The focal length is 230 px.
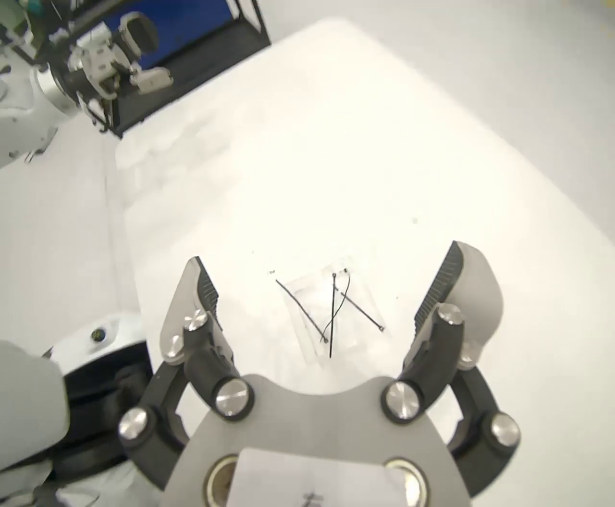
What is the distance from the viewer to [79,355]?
642 mm

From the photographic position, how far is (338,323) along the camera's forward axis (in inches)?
10.91

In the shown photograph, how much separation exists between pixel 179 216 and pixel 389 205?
34.7 cm

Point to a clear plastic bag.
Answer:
(312, 346)

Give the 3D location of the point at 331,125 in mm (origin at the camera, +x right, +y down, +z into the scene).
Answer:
(34, -207, 401)

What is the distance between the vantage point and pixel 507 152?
31.2 centimetres

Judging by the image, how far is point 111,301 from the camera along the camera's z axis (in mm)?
1128

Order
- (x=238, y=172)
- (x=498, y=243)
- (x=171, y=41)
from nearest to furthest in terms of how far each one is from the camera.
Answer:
(x=498, y=243)
(x=238, y=172)
(x=171, y=41)

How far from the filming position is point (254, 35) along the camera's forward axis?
1094 mm

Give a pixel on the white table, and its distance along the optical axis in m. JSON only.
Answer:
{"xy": [336, 144], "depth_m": 0.383}

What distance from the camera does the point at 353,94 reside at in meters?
0.418

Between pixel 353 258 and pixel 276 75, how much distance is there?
45.6cm

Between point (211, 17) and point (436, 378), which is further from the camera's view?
point (211, 17)

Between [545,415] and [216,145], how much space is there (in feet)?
1.981

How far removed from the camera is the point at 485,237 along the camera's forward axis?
0.280 metres

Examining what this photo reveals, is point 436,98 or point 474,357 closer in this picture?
point 474,357

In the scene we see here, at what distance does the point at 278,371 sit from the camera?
0.269 meters

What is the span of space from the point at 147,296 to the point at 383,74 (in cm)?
56.0

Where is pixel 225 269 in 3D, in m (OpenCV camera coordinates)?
(-0.127, 0.038, 0.335)
